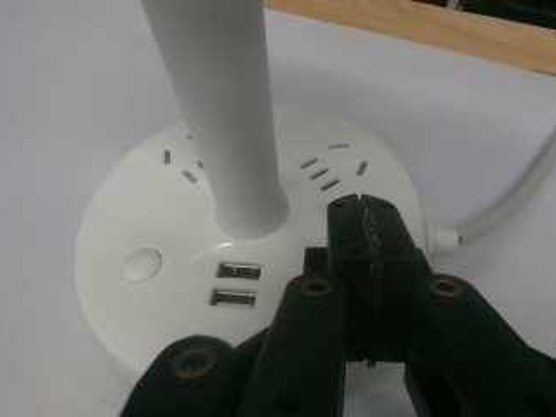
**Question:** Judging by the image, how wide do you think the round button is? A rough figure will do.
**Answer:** Somewhere near 12mm.

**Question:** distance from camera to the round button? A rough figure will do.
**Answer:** Looks like 116mm.

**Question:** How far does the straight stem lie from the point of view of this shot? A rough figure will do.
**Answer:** The camera is 84mm from the straight stem.

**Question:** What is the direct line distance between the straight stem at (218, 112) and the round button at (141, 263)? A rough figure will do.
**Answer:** approx 60mm

